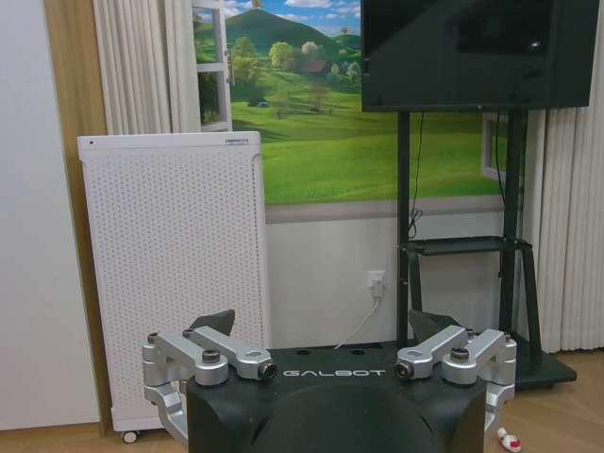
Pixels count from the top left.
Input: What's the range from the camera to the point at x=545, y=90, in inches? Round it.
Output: 59
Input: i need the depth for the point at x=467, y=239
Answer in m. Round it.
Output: 1.74
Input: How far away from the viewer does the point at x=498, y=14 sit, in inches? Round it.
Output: 56
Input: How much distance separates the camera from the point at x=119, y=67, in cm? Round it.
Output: 146
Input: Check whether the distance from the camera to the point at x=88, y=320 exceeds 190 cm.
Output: no
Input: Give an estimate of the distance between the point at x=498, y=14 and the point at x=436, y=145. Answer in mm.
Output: 559
